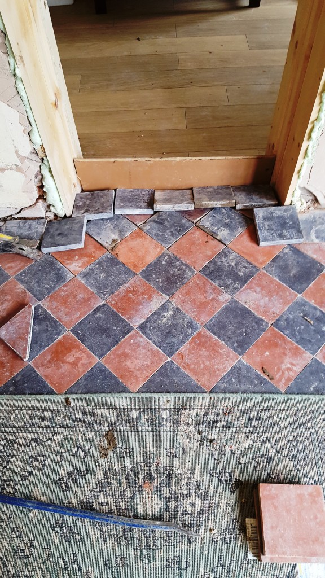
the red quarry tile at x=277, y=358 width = 0.5 feet
